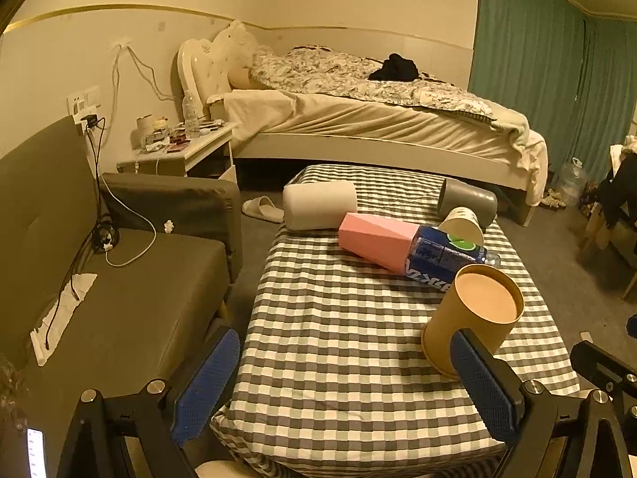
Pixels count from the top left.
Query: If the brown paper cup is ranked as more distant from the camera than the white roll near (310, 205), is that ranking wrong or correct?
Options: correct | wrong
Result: wrong
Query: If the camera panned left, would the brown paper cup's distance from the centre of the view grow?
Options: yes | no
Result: yes
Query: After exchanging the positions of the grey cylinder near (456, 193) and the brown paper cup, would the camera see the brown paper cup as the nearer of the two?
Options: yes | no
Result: no
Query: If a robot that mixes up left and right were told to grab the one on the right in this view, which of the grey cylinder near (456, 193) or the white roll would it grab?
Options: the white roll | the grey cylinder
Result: the white roll
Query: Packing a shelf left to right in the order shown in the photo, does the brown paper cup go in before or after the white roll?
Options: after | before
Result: after
